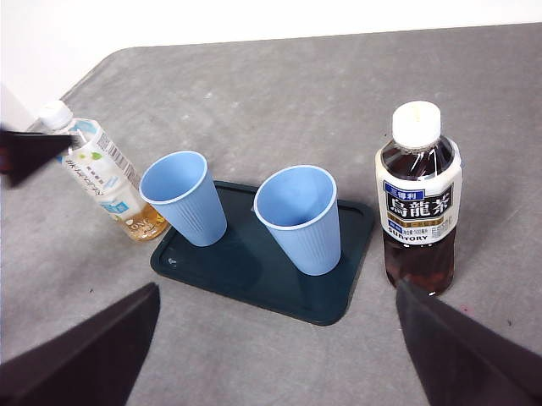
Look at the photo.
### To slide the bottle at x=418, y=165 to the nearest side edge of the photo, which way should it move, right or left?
right

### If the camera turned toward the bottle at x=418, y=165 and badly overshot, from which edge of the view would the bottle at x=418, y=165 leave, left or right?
left

